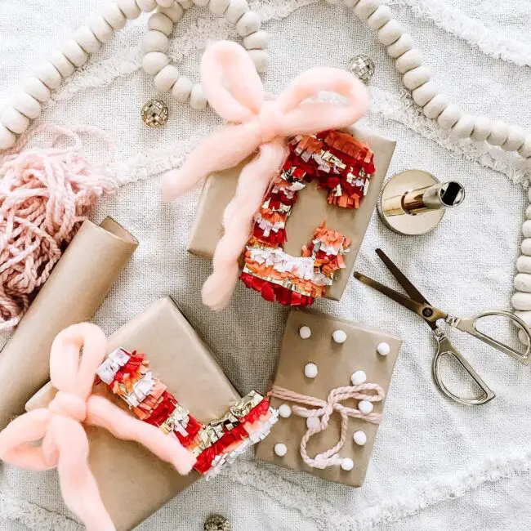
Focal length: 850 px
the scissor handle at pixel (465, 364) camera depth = 0.821 m
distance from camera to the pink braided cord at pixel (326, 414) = 0.766 m
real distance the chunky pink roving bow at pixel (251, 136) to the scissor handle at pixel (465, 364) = 0.313 m
